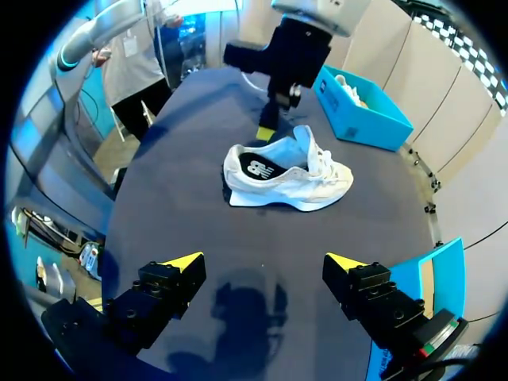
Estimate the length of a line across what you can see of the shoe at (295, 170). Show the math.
Real span ~ 21.7 cm
Edge pixels: (230, 191), (333, 159)
Apparent span = sqrt((333 - 230)**2 + (191 - 159)**2) = 108 px
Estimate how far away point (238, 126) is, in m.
0.47
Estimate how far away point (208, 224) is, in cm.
32.3
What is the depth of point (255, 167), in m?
0.31
